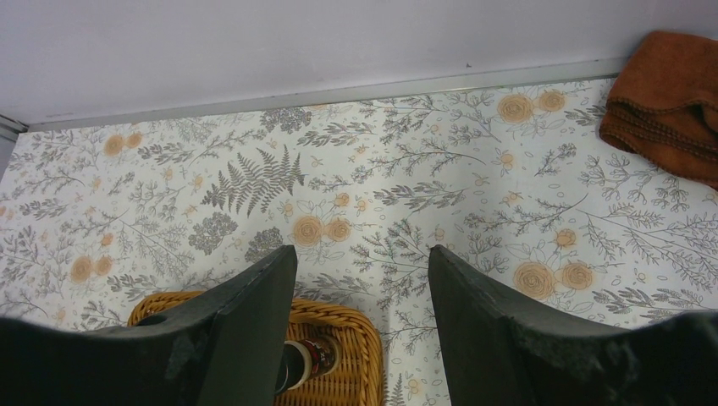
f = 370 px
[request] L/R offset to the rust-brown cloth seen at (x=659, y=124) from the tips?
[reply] 292 mm right
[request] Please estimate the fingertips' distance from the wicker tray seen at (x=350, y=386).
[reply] 289 mm
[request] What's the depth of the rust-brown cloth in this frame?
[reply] 356 mm
